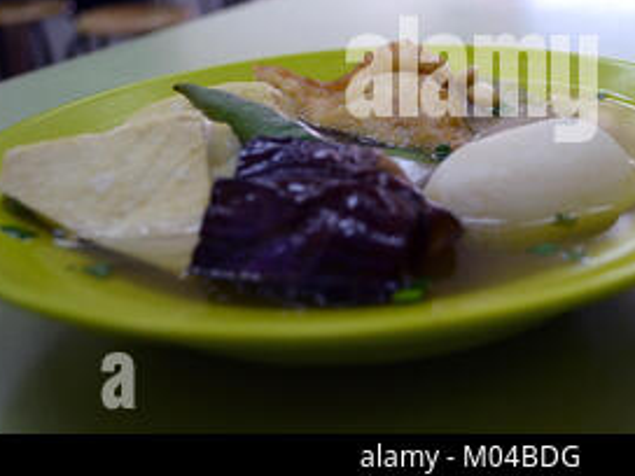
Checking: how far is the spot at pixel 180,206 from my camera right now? 1.33 m
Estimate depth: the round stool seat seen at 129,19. 3.61 m
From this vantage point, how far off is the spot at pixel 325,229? 1.29 m
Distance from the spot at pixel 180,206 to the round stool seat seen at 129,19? 2.39 m
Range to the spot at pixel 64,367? 1.34 m
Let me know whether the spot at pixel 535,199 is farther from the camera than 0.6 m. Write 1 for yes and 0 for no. 1
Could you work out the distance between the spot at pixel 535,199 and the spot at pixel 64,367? 0.51 m
